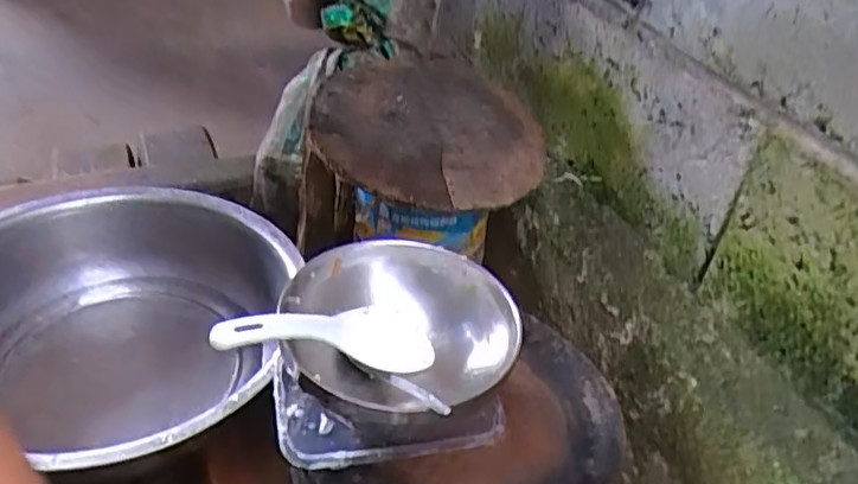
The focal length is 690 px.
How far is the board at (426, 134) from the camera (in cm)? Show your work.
Endpoints: (308, 126), (544, 141)
Physical size ≈ 25.0 cm
Apparent size = sqrt((544 - 308)^2 + (141 - 126)^2) = 236 px
Distance from the camera = focal length * physical size / apparent size = 690 * 25.0 / 236 = 73.1 cm
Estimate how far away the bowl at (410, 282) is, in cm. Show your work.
Endpoints: (278, 310), (520, 312)
Physical size ≈ 18.1 cm
Apparent size = sqrt((520 - 278)^2 + (312 - 310)^2) = 242 px
Distance from the camera = focal length * physical size / apparent size = 690 * 18.1 / 242 = 51.6 cm
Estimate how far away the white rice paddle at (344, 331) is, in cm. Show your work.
Endpoints: (212, 327), (434, 356)
Physical size ≈ 16.2 cm
Apparent size = sqrt((434 - 212)^2 + (356 - 327)^2) = 224 px
Distance from the camera = focal length * physical size / apparent size = 690 * 16.2 / 224 = 49.9 cm
